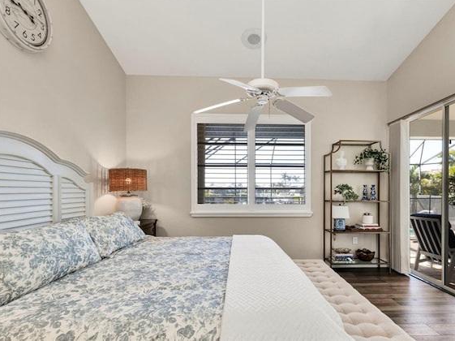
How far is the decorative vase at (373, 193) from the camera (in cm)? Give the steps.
Opposite edges: (372, 184), (373, 200)
True size ≈ 24.0 cm
Size in the image = sqrt((373 - 372)^2 + (200 - 184)^2) = 16 px
Focal length ≈ 270 px
Distance from the camera = focal length * true size / size in the image = 270 * 24.0 / 16 = 405.0 cm
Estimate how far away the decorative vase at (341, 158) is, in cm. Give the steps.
Opposite edges: (341, 150), (341, 169)
True size ≈ 26.9 cm
Size in the image = 169 - 150 = 19 px
Distance from the camera = focal length * true size / size in the image = 270 * 26.9 / 19 = 382.3 cm
